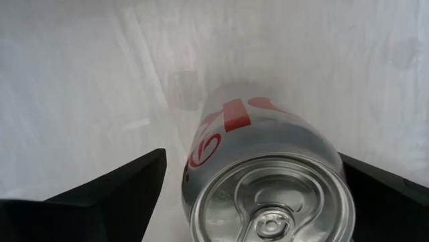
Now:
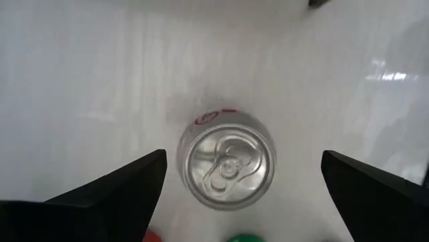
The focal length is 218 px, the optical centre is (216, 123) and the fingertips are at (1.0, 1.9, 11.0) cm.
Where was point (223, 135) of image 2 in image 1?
[242, 175]
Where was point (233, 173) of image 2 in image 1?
[279, 228]
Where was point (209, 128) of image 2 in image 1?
[212, 178]
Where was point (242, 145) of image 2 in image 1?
[283, 179]
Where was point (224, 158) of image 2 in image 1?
[256, 213]
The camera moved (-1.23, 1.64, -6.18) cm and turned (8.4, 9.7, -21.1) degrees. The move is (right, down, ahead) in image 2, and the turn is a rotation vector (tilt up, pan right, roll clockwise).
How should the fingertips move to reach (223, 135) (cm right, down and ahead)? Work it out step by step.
In image 1: (242, 175)
Lens distortion: small
Without the rotation = (242, 175) rotated by (-8.4, -9.7, 21.1) degrees = (179, 209)
Parallax in y = 209 - 135 = 74 px
Pixels from centre = 209 - 123 = 86 px
Depth = (focal length · move down - pixels from centre · move ahead) / parallax = (218 · 1.64 - 86 · (-6.18)) / 74 = (357.52 - (-531.48)) / 74 = 889 / 74 = 12.0 cm
Right of the camera = (x - centre x) · depth / focal length = (223 - 216) · 12.0 / 218 = 0.4 cm
Down from the camera = (y - centre y) · depth / focal length = (135 - 123) · 12.0 / 218 = 0.7 cm
Offset = (right, down, depth) - fingertips = (0.4, 0.7, 12.0) - (1.0, 1.9, 11.0) = (-0.6, -1.2, 1.0) cm
Between the fingers? maybe
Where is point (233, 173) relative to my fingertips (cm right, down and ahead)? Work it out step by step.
In image 1: (279, 228)
Lens distortion: small
Without the rotation = (279, 228) rotated by (-8.4, -9.7, 21.1) degrees = (195, 278)
Parallax in y = 278 - 173 = 105 px
Pixels from centre = 278 - 123 = 155 px
Depth = (focal length · move down - pixels from centre · move ahead) / parallax = (218 · 1.64 - 155 · (-6.18)) / 105 = (357.52 - (-957.9)) / 105 = 1315.42 / 105 = 12.5 cm
Right of the camera = (x - centre x) · depth / focal length = (233 - 216) · 12.5 / 218 = 1.0 cm
Down from the camera = (y - centre y) · depth / focal length = (173 - 123) · 12.5 / 218 = 2.9 cm
Offset = (right, down, depth) - fingertips = (1.0, 2.9, 12.5) - (1.0, 1.9, 11.0) = (0.0, 1.0, 1.5) cm
Between the fingers? maybe
